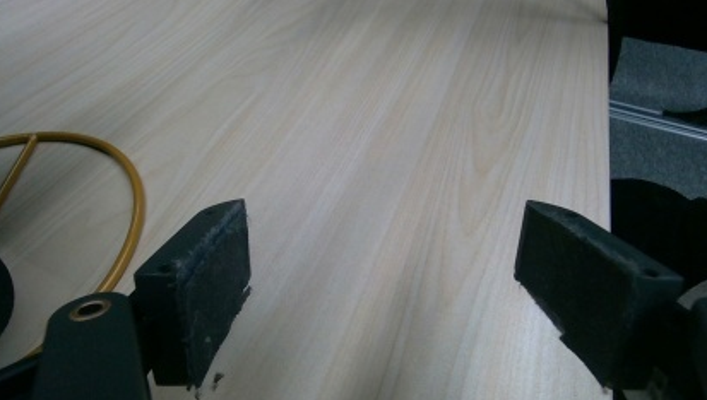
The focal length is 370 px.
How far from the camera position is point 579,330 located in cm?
7.5

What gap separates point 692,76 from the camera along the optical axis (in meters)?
1.374

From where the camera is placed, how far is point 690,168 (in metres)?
1.101

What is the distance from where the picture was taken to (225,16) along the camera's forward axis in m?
0.321

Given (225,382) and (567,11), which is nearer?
(225,382)

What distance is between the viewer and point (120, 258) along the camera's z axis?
0.177 metres

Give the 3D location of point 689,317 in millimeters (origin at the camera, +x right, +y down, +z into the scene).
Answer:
(55, 19, 61)

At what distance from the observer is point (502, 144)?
228mm

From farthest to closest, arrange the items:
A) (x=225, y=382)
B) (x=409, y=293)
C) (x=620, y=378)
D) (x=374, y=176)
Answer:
(x=374, y=176)
(x=409, y=293)
(x=225, y=382)
(x=620, y=378)

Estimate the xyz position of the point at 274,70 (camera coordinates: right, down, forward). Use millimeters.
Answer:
(-58, -95, 273)

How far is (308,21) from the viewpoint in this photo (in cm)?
31.5

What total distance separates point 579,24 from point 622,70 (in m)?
1.393

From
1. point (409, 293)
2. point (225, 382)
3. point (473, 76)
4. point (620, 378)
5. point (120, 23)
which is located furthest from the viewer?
point (120, 23)

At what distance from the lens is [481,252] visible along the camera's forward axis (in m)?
0.184

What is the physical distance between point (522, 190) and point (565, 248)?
13.8 centimetres

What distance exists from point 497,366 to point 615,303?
0.099 m

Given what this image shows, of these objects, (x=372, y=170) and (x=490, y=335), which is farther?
(x=372, y=170)

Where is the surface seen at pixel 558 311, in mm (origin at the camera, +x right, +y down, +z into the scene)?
(45, 24, 81)

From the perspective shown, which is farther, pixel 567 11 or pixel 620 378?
pixel 567 11

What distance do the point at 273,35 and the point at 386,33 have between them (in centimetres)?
9.3

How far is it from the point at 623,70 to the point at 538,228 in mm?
1701

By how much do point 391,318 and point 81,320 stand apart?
0.405 feet

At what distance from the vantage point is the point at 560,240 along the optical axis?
0.080m
